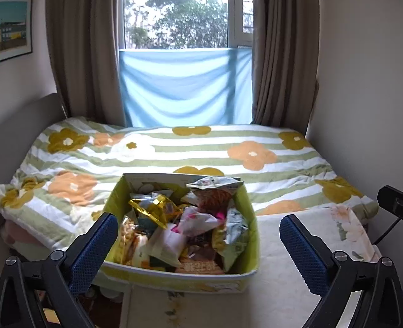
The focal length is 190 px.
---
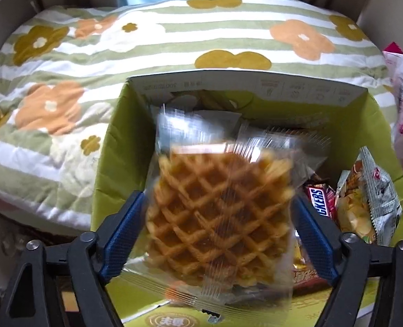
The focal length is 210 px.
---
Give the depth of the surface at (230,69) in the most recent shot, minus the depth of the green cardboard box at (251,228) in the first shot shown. -155mm.
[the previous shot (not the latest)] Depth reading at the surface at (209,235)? Approx. 380mm.
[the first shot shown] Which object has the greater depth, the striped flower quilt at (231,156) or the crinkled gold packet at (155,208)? The striped flower quilt.
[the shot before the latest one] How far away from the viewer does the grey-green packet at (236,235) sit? Approx. 336mm.
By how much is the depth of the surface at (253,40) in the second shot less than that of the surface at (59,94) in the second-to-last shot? 470mm.
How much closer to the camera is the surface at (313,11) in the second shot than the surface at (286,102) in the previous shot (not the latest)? 654mm.
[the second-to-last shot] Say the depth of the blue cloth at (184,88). Approx. 1492mm.
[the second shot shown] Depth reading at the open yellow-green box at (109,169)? Approx. 184mm.
